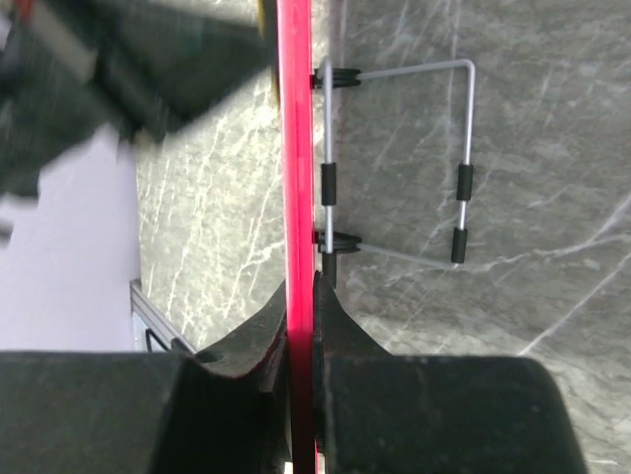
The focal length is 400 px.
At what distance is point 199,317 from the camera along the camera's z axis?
65.4 centimetres

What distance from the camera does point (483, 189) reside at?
11.11 inches

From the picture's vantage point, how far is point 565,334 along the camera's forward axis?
261 millimetres

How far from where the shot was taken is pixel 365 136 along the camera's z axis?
34.7 cm

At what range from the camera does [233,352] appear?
76 millimetres

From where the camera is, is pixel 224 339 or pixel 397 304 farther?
pixel 397 304

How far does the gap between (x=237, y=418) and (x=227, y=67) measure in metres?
0.201

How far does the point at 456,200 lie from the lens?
0.979 ft

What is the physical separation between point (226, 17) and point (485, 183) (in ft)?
0.654

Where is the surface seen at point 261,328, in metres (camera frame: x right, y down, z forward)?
(-0.013, 0.021, 0.092)

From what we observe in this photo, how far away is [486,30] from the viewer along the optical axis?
10.25 inches

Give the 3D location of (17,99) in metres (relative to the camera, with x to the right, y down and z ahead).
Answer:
(-0.146, -0.068, 0.194)

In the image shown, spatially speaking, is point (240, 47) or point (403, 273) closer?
point (240, 47)

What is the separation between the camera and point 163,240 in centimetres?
69.9

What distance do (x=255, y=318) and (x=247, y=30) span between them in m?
0.168

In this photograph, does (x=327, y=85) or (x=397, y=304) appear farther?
(x=397, y=304)

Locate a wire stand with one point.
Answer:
[467, 146]

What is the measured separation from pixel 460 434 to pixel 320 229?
36.1 centimetres
